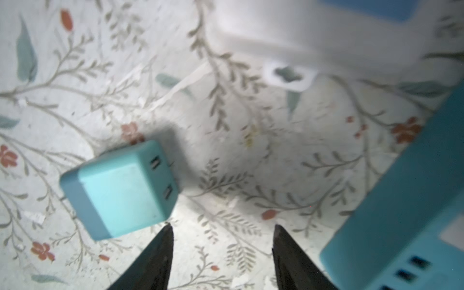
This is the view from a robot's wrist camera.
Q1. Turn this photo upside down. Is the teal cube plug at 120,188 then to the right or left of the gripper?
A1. Right

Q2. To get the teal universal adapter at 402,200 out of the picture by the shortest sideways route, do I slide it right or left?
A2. Right

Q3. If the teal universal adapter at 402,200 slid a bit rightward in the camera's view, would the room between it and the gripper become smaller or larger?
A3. Larger

